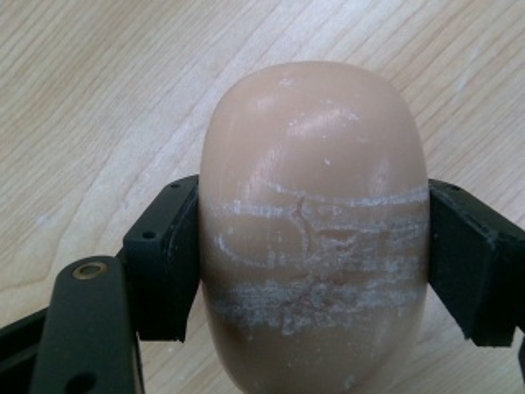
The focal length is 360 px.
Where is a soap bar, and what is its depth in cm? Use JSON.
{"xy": [314, 184], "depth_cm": 6.7}
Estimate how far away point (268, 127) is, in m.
0.07
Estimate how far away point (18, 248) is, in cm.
14.2
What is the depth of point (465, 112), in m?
0.13
